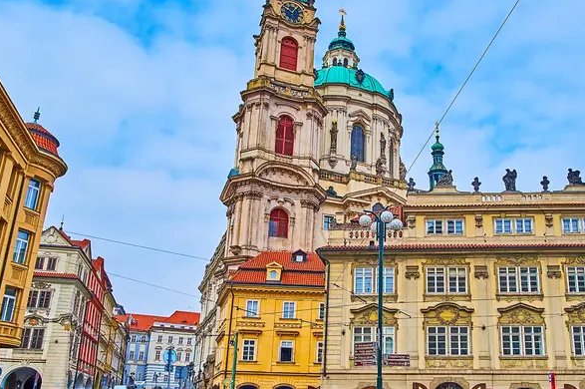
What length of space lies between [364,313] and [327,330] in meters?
2.27

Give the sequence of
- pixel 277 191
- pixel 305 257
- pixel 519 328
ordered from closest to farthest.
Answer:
pixel 519 328
pixel 305 257
pixel 277 191

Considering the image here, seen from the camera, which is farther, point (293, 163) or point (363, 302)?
point (293, 163)

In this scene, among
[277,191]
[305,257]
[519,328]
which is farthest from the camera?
[277,191]

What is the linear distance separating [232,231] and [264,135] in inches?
446

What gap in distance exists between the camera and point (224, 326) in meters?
48.0

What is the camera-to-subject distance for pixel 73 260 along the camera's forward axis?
5344 centimetres

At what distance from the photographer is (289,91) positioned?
68.9m

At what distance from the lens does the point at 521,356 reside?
3053cm

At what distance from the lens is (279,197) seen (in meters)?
62.0

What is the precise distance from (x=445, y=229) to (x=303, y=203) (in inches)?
1129

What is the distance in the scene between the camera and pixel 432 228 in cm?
3507

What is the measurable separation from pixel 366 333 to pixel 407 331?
7.57ft

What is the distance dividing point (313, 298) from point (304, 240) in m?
15.5

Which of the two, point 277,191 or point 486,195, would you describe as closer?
point 486,195

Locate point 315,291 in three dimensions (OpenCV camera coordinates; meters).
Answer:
(1.83, 7.54, 45.79)

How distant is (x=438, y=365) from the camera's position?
31.2m

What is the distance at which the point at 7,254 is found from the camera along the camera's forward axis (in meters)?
33.4

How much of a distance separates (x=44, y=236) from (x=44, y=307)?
20.6 feet

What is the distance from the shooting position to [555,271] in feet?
104

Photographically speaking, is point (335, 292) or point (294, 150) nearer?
point (335, 292)

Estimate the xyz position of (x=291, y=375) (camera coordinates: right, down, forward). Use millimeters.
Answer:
(-37, 13733, 44644)

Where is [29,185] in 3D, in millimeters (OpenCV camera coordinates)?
(-15371, -477, 36943)
